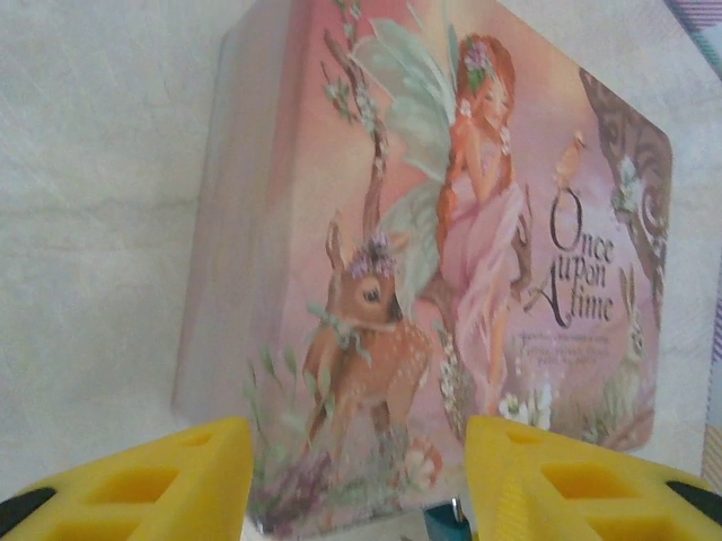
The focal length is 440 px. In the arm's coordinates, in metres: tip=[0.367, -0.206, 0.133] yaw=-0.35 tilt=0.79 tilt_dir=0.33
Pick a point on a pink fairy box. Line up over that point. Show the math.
Pink fairy box: pixel (451, 282)
Spot straight below the gripper: (298, 412)
Offset right in the image ≈ 0.056 m
Offset up in the image ≈ 0.032 m
Image right, in the arm's axes = (cos(yaw), sin(yaw)) = (cos(-0.35), sin(-0.35)) = (0.939, -0.343)
Image up, in the arm's axes = (-sin(yaw), cos(yaw)) = (0.343, 0.939)
Move = offset right × image right + offset up × image up = 0.056 × (0.939, -0.343) + 0.032 × (0.343, 0.939) = (0.064, 0.011) m
New position = tip + move = (0.367, -0.206) + (0.064, 0.011) = (0.431, -0.195) m
Distance to move = √(0.064² + 0.011²) = 0.065 m
Lined up before the move (within 0.02 m)? 0.065 ≥ 0.02, so no
